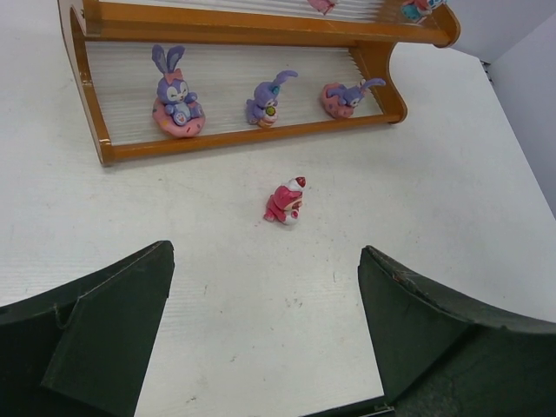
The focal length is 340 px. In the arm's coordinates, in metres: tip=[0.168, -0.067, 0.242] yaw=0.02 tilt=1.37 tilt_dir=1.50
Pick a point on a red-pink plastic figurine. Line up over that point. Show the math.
Red-pink plastic figurine: at (284, 203)
Spot straight below the gripper: (178, 323)
Error right in the picture ≈ 0.097 m
Error up in the picture ≈ 0.135 m
Picture right, in the arm's axes = (cos(yaw), sin(yaw)) = (cos(0.02), sin(0.02)) = (1.000, 0.020)
Picture up, in the arm's axes = (-sin(yaw), cos(yaw)) = (-0.020, 1.000)
Move = error right * picture right + error up * picture up = 0.097 * (1.000, 0.020) + 0.135 * (-0.020, 1.000) = (0.094, 0.137) m
Target = tip + move = (0.168, -0.067) + (0.094, 0.137) = (0.262, 0.070) m
Distance to move = sqrt(0.094^2 + 0.137^2) = 0.166 m
Already lined up (within 0.02 m)? 0.166 >= 0.02, so no
